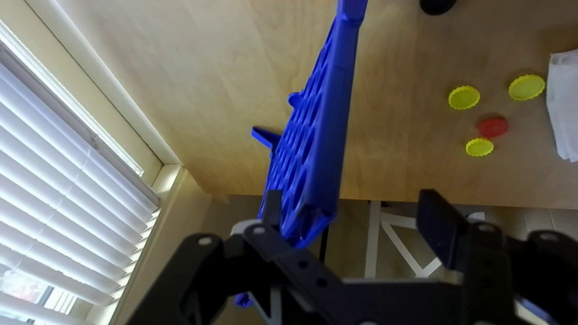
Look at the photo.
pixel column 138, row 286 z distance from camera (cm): 57.7
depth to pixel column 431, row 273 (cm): 108.0
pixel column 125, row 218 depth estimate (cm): 55.7
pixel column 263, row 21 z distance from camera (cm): 35.9
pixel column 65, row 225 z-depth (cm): 45.5
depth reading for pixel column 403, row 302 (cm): 8.7
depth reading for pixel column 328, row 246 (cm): 126.3
